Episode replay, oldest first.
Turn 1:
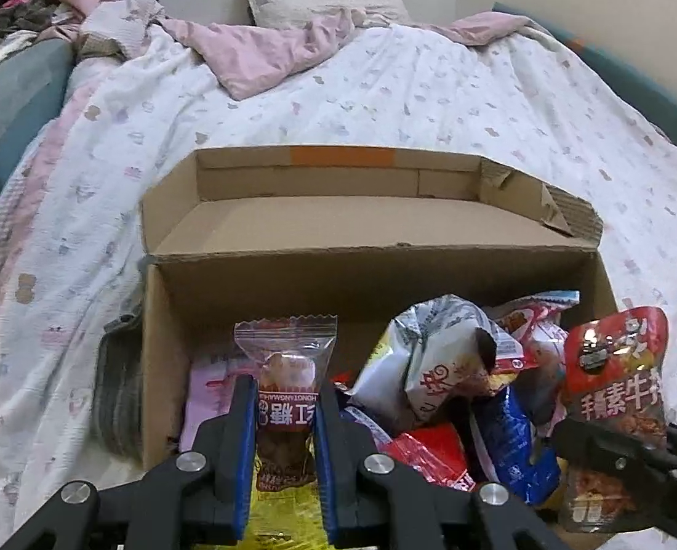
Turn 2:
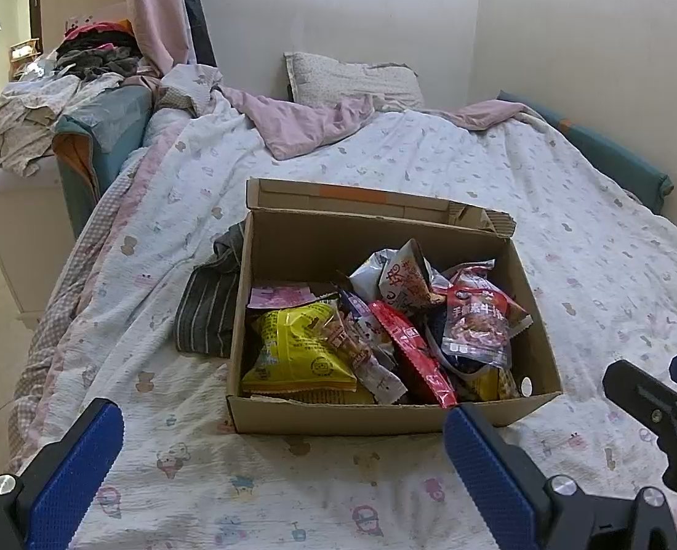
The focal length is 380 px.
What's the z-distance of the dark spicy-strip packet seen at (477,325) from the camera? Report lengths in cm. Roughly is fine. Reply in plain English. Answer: The depth is 31 cm.
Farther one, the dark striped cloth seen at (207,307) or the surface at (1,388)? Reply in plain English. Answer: The surface at (1,388).
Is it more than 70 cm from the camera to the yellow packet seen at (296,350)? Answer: no
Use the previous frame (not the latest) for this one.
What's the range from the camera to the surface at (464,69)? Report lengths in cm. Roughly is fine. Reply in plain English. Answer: That's 80 cm.
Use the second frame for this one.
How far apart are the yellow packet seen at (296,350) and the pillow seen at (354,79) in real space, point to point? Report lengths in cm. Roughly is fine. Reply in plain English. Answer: Around 155 cm.
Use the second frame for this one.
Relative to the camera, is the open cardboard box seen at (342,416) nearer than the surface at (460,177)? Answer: yes
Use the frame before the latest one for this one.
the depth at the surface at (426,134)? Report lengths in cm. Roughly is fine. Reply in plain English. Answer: Estimated at 53 cm.
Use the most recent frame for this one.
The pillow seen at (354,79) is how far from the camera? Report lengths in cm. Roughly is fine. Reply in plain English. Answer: 152 cm from the camera.
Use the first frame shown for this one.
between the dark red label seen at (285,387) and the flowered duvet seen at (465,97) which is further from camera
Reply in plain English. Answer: The more distant is the flowered duvet.
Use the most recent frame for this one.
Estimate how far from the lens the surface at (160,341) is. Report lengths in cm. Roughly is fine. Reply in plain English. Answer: About 36 cm.
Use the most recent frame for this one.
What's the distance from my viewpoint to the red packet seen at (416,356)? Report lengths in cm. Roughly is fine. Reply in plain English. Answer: I'd estimate 28 cm.
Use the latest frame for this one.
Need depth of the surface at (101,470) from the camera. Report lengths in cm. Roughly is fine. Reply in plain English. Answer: It's 8 cm away.
